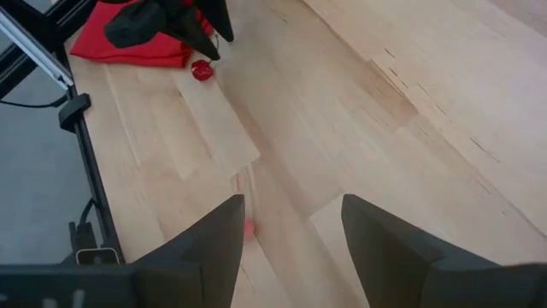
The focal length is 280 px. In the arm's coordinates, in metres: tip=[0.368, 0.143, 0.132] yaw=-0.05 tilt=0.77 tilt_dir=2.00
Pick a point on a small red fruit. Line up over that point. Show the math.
Small red fruit: at (202, 70)
Where the gripper would land: (352, 224)
Offset right in the image ≈ -0.157 m
Offset up in the image ≈ 0.183 m
Image right, in the arm's axes = (cos(yaw), sin(yaw)) = (cos(-0.05), sin(-0.05)) = (0.999, -0.050)
Image up, in the arm's axes = (-sin(yaw), cos(yaw)) = (0.050, 0.999)
Move = offset right * image right + offset up * image up = -0.157 * (0.999, -0.050) + 0.183 * (0.050, 0.999) = (-0.148, 0.191) m
Target = tip + move = (0.368, 0.143) + (-0.148, 0.191) = (0.220, 0.334) m
Distance to move = sqrt((-0.148)^2 + 0.191^2) = 0.242 m
Lined up before the move (within 0.02 m)? 0.242 >= 0.02, so no
